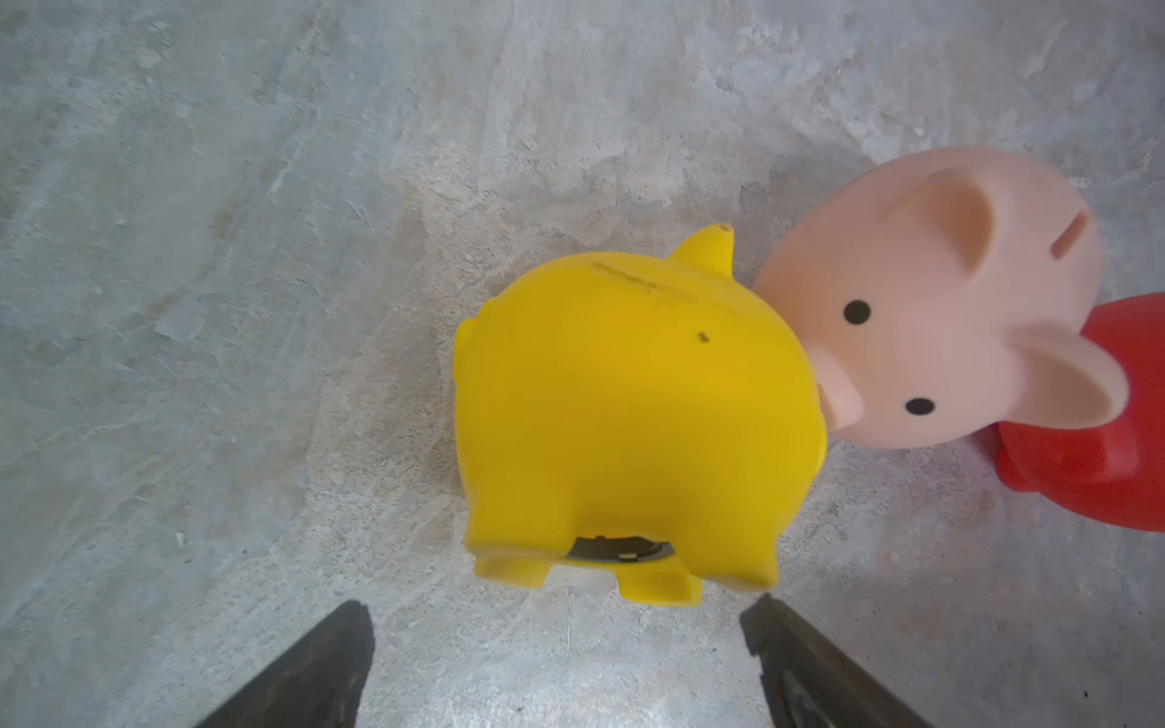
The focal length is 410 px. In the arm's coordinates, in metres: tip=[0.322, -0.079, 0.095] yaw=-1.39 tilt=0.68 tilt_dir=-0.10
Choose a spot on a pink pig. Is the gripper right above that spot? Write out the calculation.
Pink pig: pixel (932, 284)
Going straight down, the gripper lands at: (523, 545)
Offset right in the image ≈ 0.119 m
Offset up in the image ≈ 0.084 m
Image right, in the arm's axes = (cos(yaw), sin(yaw)) = (cos(-1.39), sin(-1.39)) = (0.180, -0.984)
Image up, in the arm's axes = (-sin(yaw), cos(yaw)) = (0.984, 0.180)
Move = offset right · image right + offset up · image up = 0.119 · (0.180, -0.984) + 0.084 · (0.984, 0.180) = (0.104, -0.102) m
Goal = tip + move = (0.322, -0.079) + (0.104, -0.102) = (0.426, -0.181) m
Length of the move = √(0.104² + (-0.102)²) = 0.146 m
Lined up (within 0.02 m)? 0.146 ≥ 0.02, so no
